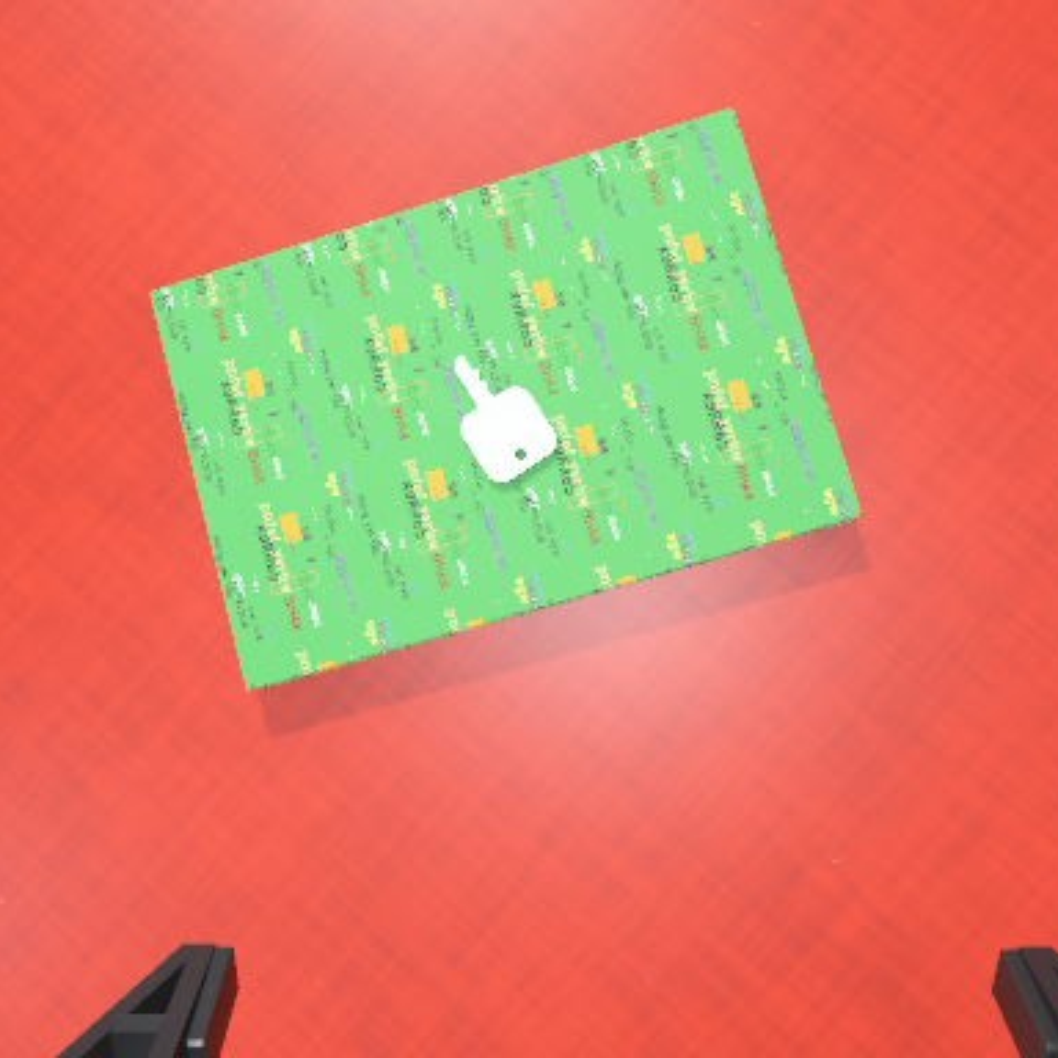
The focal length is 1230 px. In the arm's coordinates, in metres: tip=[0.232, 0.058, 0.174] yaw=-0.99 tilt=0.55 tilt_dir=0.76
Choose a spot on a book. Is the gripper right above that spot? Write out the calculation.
Book: pixel (549, 309)
Where the gripper would land: (650, 768)
Offset right in the image ≈ -0.031 m
Offset up in the image ≈ 0.153 m
Image right, in the arm's axes = (cos(yaw), sin(yaw)) = (cos(-0.99), sin(-0.99)) = (0.549, -0.836)
Image up, in the arm's axes = (-sin(yaw), cos(yaw)) = (0.836, 0.549)
Move = offset right × image right + offset up × image up = -0.031 × (0.549, -0.836) + 0.153 × (0.836, 0.549) = (0.111, 0.110) m
Goal = tip + move = (0.232, 0.058) + (0.111, 0.110) = (0.343, 0.168) m
Length of the move = √(0.111² + 0.110²) = 0.156 m
Lined up (within 0.02 m)? 0.156 ≥ 0.02, so no
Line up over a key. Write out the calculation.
Key: pixel (502, 428)
Where the gripper would land: (650, 768)
Offset right in the image ≈ -0.047 m
Offset up in the image ≈ 0.112 m
Image right, in the arm's axes = (cos(yaw), sin(yaw)) = (cos(-0.99), sin(-0.99)) = (0.549, -0.836)
Image up, in the arm's axes = (-sin(yaw), cos(yaw)) = (0.836, 0.549)
Move = offset right × image right + offset up × image up = -0.047 × (0.549, -0.836) + 0.112 × (0.836, 0.549) = (0.068, 0.101) m
Goal = tip + move = (0.232, 0.058) + (0.068, 0.101) = (0.300, 0.159) m
Length of the move = √(0.068² + 0.101²) = 0.122 m
Lined up already (within 0.02 m)? 0.122 ≥ 0.02, so no
